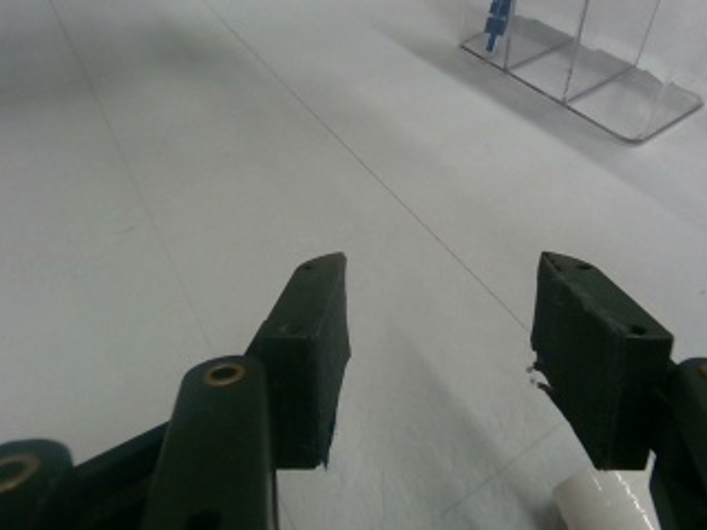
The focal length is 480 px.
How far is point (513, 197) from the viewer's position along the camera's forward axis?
0.646 ft

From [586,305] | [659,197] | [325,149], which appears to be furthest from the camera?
[325,149]

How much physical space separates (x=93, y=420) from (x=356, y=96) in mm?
191

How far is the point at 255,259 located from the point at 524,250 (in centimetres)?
10.5

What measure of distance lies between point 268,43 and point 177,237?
16.4 centimetres

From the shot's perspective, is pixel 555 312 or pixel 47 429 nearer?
pixel 555 312

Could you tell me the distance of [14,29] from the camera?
1.139ft

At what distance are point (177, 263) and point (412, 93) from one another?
14.7 centimetres

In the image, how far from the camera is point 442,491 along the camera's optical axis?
0.428 ft

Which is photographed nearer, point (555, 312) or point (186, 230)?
point (555, 312)

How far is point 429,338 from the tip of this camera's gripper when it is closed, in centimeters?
5.3

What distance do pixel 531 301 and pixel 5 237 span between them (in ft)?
0.714

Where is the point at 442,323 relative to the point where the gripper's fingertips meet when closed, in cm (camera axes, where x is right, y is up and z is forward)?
(1.1, -1.4, 5.2)

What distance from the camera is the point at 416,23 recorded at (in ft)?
0.993

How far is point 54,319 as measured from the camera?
0.609ft

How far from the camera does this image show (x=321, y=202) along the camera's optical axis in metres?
0.209

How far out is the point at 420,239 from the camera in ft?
0.619

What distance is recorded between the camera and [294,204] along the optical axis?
21.0 centimetres

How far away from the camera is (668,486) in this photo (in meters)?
0.063

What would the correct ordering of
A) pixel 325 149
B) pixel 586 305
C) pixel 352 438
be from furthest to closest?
pixel 325 149 > pixel 352 438 > pixel 586 305

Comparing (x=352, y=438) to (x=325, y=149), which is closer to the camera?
(x=352, y=438)

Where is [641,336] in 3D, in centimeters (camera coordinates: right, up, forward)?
(4.1, -1.0, 6.5)

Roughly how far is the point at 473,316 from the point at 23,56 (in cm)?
33.2

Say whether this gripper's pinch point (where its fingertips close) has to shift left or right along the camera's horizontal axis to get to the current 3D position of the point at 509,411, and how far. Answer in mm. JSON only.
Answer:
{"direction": "right", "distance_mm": 28}

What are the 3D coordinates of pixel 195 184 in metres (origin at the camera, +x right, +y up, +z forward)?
(-0.071, 0.037, 0.226)

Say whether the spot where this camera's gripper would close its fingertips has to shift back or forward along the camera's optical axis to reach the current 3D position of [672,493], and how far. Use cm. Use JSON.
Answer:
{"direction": "back", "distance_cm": 4.9}

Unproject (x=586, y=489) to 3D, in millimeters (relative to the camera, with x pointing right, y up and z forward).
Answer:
(54, -52, 106)
